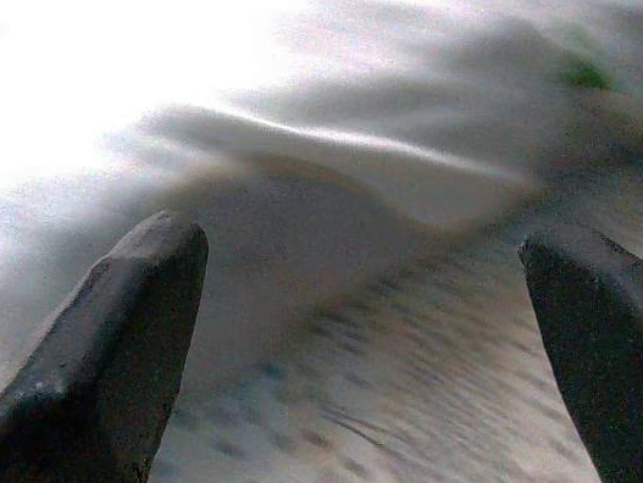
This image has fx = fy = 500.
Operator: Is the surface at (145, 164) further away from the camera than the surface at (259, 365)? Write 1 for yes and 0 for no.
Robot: 0
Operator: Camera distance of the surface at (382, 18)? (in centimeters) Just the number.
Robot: 20.5
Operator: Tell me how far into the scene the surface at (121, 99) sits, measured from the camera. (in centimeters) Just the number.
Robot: 16.0
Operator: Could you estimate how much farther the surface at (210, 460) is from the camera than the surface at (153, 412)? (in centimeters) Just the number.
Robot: 14.5
